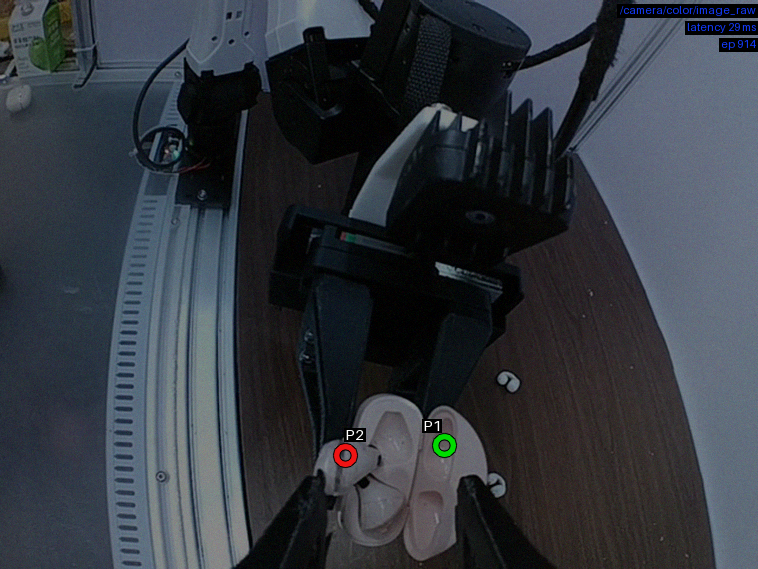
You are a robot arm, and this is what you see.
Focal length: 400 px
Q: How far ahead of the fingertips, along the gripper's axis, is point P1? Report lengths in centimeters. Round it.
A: 2 centimetres.
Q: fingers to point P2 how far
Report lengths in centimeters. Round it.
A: 2 centimetres.
